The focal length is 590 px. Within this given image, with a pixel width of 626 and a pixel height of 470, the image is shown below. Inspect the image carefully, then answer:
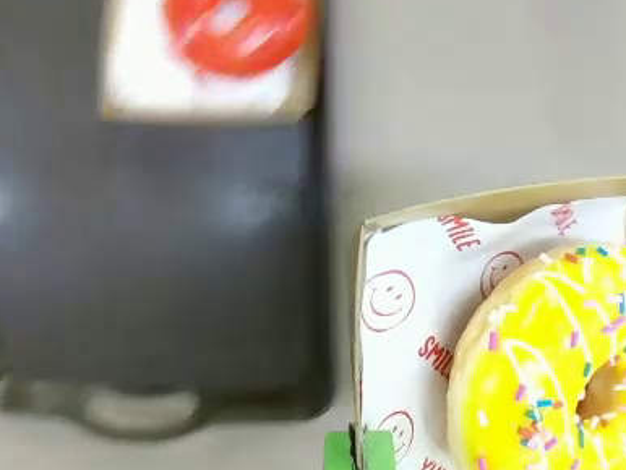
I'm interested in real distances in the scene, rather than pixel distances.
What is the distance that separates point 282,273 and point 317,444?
0.132 m

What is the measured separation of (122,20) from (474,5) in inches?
9.65

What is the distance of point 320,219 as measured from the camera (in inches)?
15.74

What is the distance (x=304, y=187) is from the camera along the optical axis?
399mm

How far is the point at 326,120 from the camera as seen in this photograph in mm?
399

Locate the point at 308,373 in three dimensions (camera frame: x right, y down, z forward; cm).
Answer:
(-0.4, 9.8, 41.0)

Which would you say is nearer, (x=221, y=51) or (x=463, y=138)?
(x=221, y=51)

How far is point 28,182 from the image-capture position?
1.295 feet

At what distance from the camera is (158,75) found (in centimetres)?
36.3

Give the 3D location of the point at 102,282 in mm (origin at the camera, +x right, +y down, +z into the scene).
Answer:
(-150, 32, 401)

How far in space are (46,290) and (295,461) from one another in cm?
22.5

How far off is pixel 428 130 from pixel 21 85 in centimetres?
29.8

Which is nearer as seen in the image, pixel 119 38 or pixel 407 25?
pixel 119 38

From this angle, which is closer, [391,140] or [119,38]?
[119,38]

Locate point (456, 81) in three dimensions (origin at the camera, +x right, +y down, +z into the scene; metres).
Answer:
(0.100, -0.110, 0.400)

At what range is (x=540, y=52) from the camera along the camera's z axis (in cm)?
40.0

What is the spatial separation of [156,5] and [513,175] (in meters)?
0.274

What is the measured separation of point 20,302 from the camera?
0.402 m

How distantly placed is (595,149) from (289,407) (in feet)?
0.971

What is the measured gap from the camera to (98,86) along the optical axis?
0.391 m

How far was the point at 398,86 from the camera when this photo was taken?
400mm
